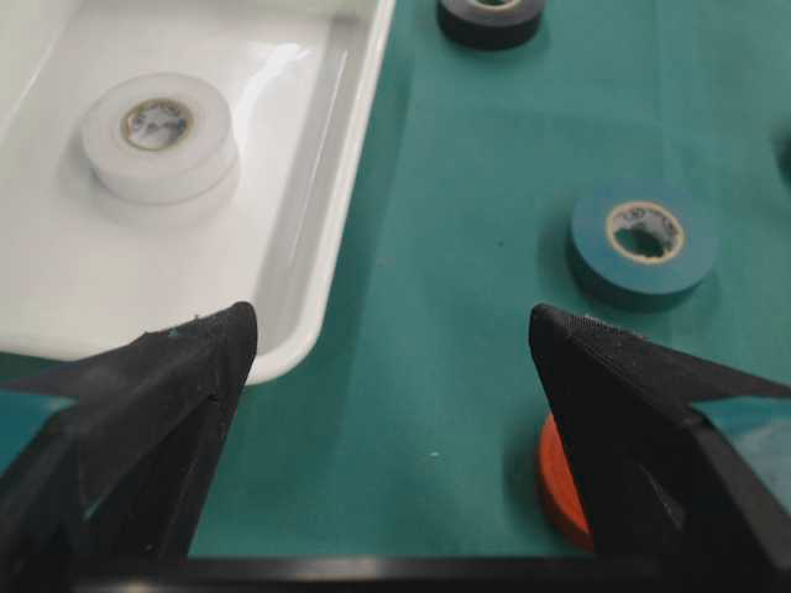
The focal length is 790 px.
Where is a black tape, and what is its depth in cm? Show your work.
Position in the image: (476, 24)
Edge pixels: (440, 25), (538, 25)
Apparent size = 538 - 440 = 98 px
Physical size ~ 5.9 cm
Depth = focal length * physical size / apparent size = 790 * 5.9 / 98 = 47.6 cm
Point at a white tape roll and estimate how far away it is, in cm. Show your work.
Position in the image: (157, 135)
Edge pixels: (85, 151), (232, 127)
Apparent size = sqrt((232 - 85)**2 + (151 - 127)**2) = 149 px
Physical size ~ 7.4 cm
Depth = focal length * physical size / apparent size = 790 * 7.4 / 149 = 39.2 cm
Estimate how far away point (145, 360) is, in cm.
12.0
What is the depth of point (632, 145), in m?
0.44
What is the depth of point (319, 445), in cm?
34.3
